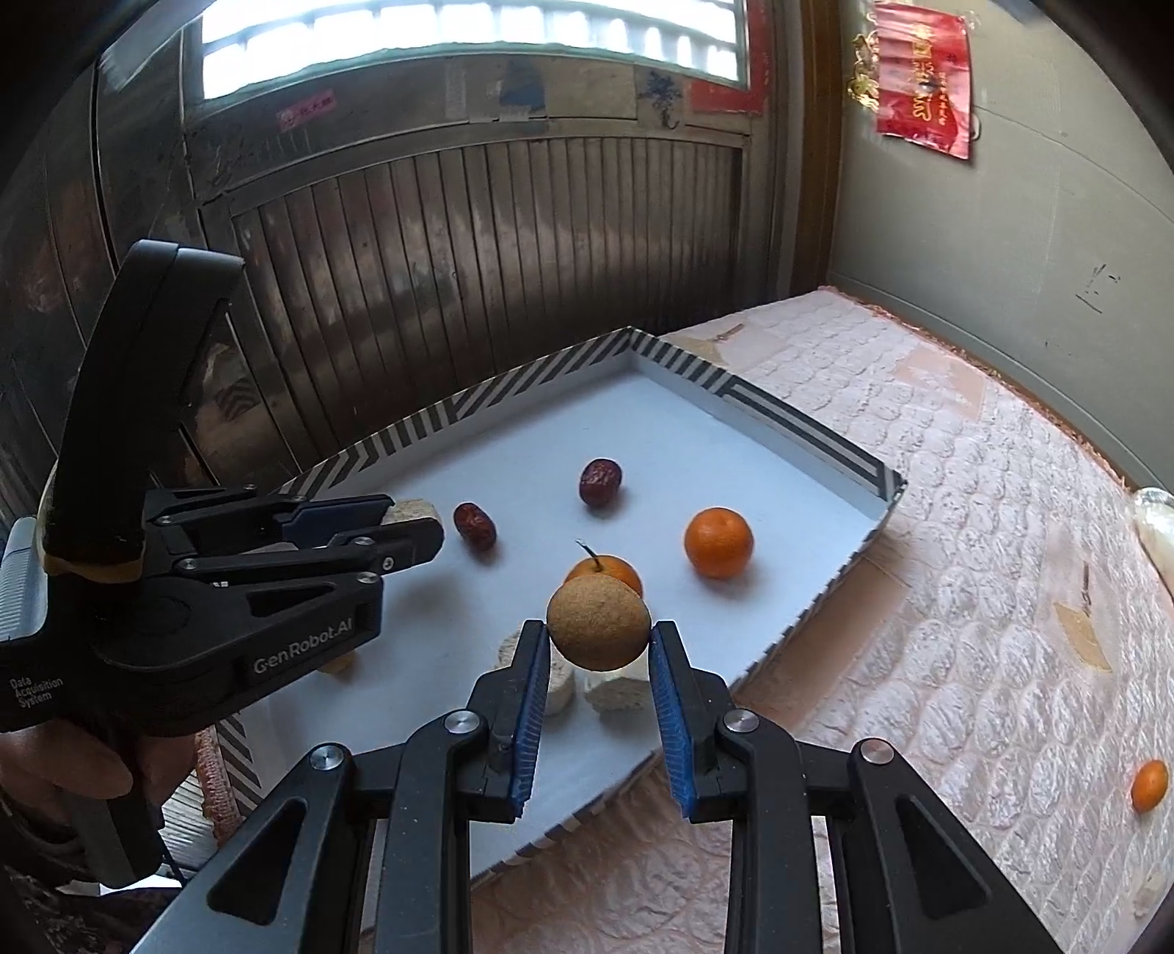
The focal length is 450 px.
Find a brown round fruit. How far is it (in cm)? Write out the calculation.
Position in the image: (599, 622)
Edge pixels: (559, 587), (637, 658)
Size in pixels = sqrt((637 - 559)^2 + (658 - 587)^2) = 105 px
True size: about 2.8 cm
Depth = focal length * true size / size in pixels = 450 * 2.8 / 105 = 12.0 cm
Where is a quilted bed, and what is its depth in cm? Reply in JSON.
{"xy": [953, 587], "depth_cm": 18.7}
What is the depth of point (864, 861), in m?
0.045
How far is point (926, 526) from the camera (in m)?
0.217
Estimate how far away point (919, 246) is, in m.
0.477
